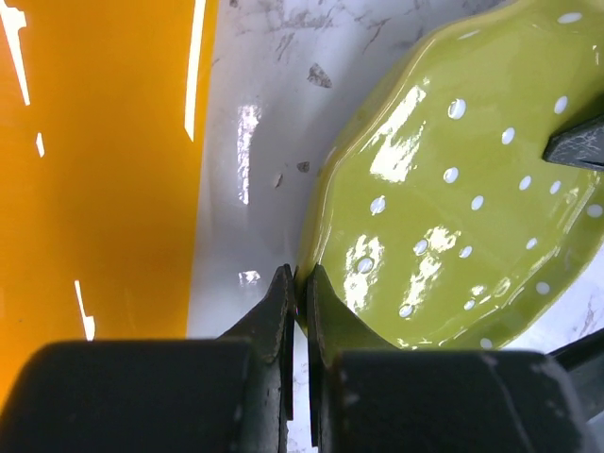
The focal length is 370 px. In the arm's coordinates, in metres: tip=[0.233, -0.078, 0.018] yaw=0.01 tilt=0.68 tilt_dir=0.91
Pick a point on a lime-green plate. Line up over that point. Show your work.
Lime-green plate: at (444, 230)
Where the gripper would land: (290, 262)
Gap right in the picture ≈ 0.073 m
Gap up in the picture ≈ 0.006 m
Picture right, in the arm's axes = (cos(yaw), sin(yaw)) = (cos(0.01), sin(0.01)) = (1.000, 0.010)
Picture up, in the arm's axes = (-sin(yaw), cos(yaw)) = (-0.010, 1.000)
Move = gap right × picture right + gap up × picture up = 0.073 × (1.000, 0.010) + 0.006 × (-0.010, 1.000) = (0.073, 0.007) m
New position = tip + move = (0.233, -0.078) + (0.073, 0.007) = (0.306, -0.071) m
Distance to move = √(0.073² + 0.007²) = 0.073 m
Lined up before the move (within 0.02 m)? 0.073 ≥ 0.02, so no
